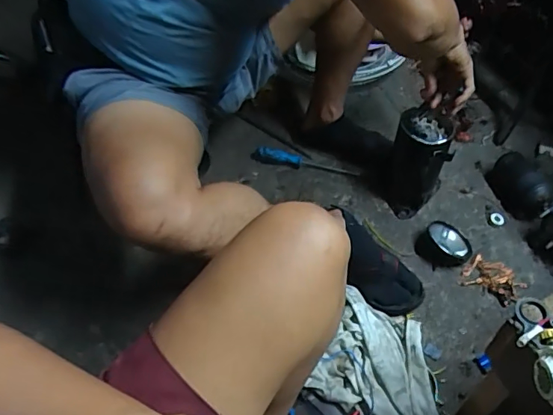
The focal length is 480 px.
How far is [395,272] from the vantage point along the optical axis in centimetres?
86.9

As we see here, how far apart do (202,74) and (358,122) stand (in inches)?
22.42

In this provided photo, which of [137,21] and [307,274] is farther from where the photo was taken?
[137,21]

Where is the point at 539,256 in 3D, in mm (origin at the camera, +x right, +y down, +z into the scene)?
(577, 108, 995)

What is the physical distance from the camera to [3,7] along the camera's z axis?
1.484 meters

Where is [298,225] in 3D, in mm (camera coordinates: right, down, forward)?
(22, 17, 456)

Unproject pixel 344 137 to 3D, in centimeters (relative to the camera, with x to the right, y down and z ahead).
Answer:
(17.0, -17.2, 117.3)

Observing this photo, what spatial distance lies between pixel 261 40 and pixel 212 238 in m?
0.432

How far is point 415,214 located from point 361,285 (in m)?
0.281

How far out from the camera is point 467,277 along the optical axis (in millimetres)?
969

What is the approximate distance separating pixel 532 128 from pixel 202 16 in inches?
36.65

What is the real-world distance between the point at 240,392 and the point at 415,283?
1.819 feet

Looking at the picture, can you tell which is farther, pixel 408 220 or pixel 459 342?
pixel 408 220

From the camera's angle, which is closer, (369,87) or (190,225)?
(190,225)

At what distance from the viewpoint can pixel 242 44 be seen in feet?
2.641

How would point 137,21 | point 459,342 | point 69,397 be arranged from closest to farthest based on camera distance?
point 69,397
point 137,21
point 459,342

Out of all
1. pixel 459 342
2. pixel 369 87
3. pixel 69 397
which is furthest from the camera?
pixel 369 87

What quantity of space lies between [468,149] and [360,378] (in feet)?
2.354

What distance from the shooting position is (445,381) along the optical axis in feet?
2.726

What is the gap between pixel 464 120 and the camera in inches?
47.98

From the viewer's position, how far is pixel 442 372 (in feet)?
2.761

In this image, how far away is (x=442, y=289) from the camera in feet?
3.145

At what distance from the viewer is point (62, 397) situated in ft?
1.134
